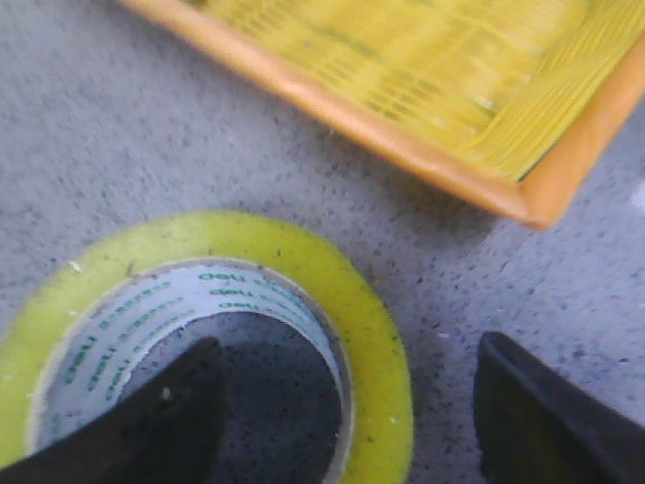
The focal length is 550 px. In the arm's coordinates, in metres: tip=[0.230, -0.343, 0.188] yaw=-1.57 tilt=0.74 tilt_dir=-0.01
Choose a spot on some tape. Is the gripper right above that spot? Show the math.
Tape: pixel (175, 271)
Going straight down, the gripper lands at: (343, 407)
Error right in the image ≈ -0.048 m
Error up in the image ≈ 0.036 m
Image right, in the arm's axes = (cos(yaw), sin(yaw)) = (cos(-1.57), sin(-1.57)) = (0.001, -1.000)
Image up, in the arm's axes = (-sin(yaw), cos(yaw)) = (1.000, 0.001)
Move = error right × image right + error up × image up = -0.048 × (0.001, -1.000) + 0.036 × (1.000, 0.001) = (0.036, 0.048) m
Goal = tip + move = (0.230, -0.343) + (0.036, 0.048) = (0.266, -0.295) m
Length of the move = √(0.036² + 0.048²) = 0.060 m
Lined up (within 0.02 m)? 0.060 ≥ 0.02, so no
